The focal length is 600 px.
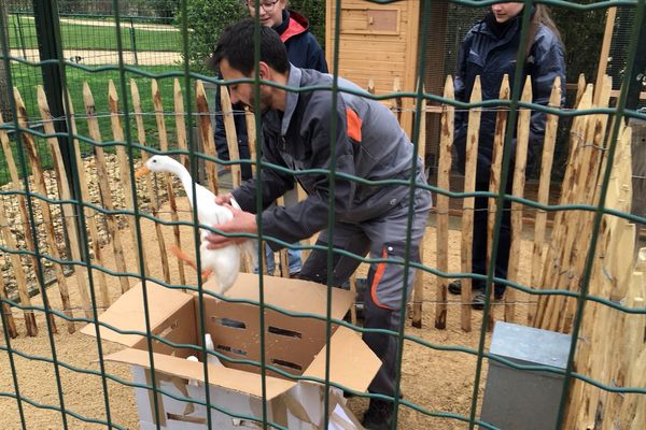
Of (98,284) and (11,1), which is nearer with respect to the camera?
(98,284)

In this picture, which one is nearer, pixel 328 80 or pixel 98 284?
pixel 328 80

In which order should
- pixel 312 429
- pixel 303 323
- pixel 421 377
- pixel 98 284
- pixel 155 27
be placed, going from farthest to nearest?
pixel 155 27 → pixel 98 284 → pixel 421 377 → pixel 303 323 → pixel 312 429

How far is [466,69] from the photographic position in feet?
12.3

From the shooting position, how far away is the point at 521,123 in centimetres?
331

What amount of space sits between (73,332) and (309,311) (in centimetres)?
187

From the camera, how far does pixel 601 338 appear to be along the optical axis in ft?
6.12

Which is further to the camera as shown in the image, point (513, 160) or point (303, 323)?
point (513, 160)

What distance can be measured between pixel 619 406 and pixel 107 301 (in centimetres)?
297

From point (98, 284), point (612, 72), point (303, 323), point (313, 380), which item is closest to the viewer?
point (313, 380)

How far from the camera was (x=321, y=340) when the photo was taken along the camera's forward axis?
8.59 feet

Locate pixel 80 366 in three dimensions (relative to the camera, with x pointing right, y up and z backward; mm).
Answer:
(-1348, -840, -3326)

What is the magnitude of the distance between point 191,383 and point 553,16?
494cm

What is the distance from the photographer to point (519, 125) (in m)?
3.33

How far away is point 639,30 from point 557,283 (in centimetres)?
224

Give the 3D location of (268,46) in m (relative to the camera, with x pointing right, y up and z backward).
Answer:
(-0.19, 0.58, -2.06)

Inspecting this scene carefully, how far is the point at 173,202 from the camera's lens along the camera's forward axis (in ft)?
12.1

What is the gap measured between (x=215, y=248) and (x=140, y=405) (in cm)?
69

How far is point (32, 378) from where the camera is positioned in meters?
3.23

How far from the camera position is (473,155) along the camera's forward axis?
11.2 feet

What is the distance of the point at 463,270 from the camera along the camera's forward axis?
359 centimetres

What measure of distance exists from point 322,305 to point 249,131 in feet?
4.61

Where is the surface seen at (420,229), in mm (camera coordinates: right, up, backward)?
(416, -62, -2561)
